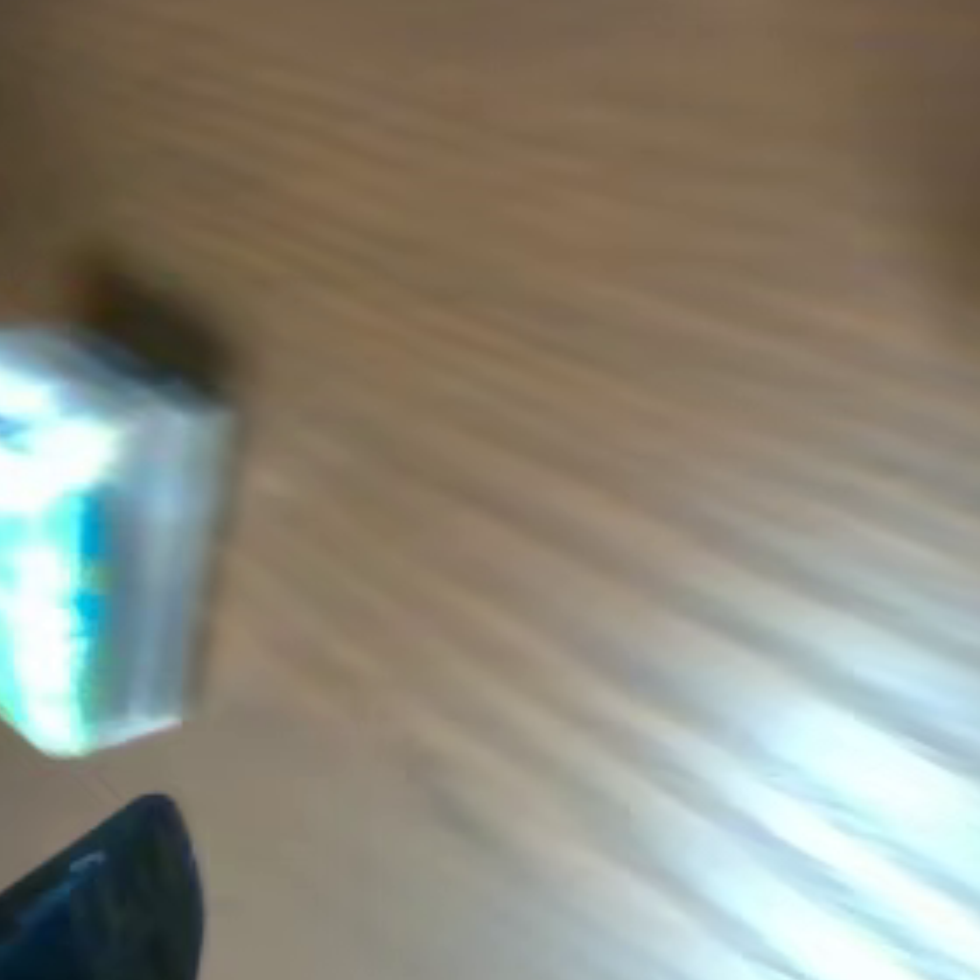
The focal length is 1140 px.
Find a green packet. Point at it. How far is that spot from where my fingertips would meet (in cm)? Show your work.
Where the fingertips would meet: at (617, 867), depth ≈ 9.5 cm
Green packet: at (75, 439), depth ≈ 21.2 cm
Forward = object depth − fingertip depth = 21.2 − 9.5 = 11.7 cm
Right of the fingertips ≈ -10.2 cm
Down from the fingertips ≈ -3.7 cm
Straight-line distance = √(forward² + right² + down²) = √(11.7² + (-10.2)² + (-3.7)²) = 16.0 cm
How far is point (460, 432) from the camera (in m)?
0.198
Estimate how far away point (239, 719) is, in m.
0.240
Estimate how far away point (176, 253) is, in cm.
23.0
